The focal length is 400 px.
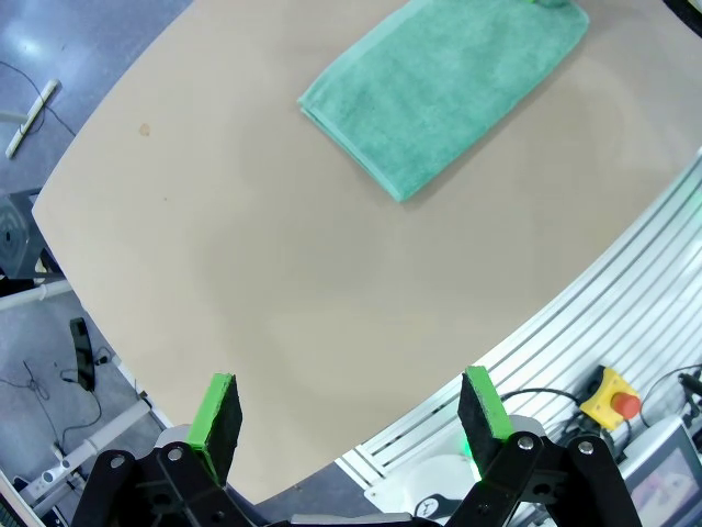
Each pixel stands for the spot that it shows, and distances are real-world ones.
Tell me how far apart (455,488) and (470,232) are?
37.9cm

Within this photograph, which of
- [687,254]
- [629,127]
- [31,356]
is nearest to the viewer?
[629,127]

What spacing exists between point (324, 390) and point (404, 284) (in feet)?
0.535

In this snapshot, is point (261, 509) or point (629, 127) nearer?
point (629, 127)

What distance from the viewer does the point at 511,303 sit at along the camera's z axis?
1.421 feet

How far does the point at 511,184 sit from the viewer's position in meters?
0.416

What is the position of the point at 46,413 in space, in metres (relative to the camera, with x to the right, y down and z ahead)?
(-1.725, 0.804, 1.691)

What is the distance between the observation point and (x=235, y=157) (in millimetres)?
452

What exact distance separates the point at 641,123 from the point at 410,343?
0.406 metres

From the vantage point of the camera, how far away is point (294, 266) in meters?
0.460

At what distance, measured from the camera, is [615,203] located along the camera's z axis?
40.0cm

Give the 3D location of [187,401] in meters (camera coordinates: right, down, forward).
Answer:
(-0.228, 0.181, 0.506)

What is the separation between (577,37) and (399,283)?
38.4cm

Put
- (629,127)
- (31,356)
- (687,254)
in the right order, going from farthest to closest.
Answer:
(31,356)
(687,254)
(629,127)

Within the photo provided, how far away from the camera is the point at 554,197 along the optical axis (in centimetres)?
41.1

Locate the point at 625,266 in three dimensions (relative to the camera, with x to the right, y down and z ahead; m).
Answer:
(0.444, -0.009, 0.535)

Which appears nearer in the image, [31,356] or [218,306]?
[218,306]

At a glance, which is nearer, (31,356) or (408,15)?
(408,15)

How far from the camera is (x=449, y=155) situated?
16.53 inches

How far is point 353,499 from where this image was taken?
1458 mm

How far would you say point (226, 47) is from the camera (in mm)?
434

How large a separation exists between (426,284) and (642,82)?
1.296 ft

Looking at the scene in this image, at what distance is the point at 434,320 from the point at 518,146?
0.221 meters
